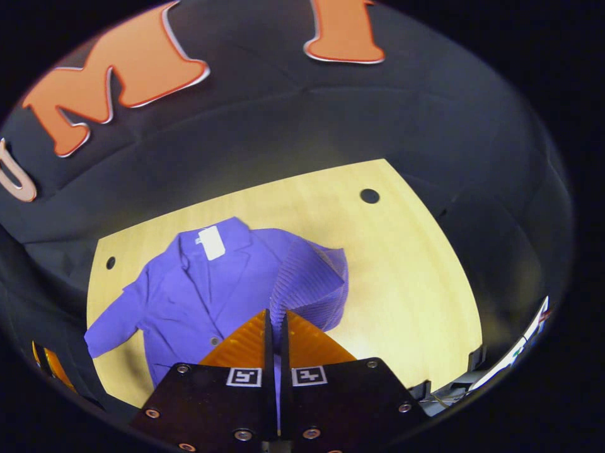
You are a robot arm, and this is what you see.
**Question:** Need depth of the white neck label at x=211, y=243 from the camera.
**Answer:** Approx. 45 centimeters

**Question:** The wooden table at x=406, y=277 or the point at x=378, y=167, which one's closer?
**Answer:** The wooden table at x=406, y=277

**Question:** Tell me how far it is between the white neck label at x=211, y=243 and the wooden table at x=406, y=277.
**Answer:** Approx. 46 centimeters

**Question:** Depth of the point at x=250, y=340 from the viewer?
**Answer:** Approx. 9 centimeters

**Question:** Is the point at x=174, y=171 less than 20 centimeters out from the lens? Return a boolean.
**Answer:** False

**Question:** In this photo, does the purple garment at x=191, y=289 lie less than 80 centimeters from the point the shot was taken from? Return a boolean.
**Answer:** True

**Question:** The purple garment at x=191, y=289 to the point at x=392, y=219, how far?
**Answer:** Approx. 51 centimeters

